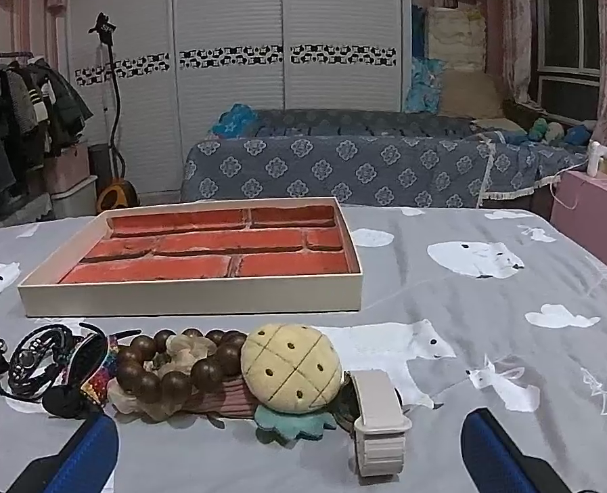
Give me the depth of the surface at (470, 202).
About 1.72 m.

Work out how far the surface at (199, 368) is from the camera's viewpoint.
About 0.23 m.

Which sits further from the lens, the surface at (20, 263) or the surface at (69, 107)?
The surface at (69, 107).

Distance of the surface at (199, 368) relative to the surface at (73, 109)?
About 2.68 m.

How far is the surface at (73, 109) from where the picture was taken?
About 2.30 m.

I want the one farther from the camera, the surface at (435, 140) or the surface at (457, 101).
The surface at (457, 101).

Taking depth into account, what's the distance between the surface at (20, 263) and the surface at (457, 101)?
About 3.68 m.

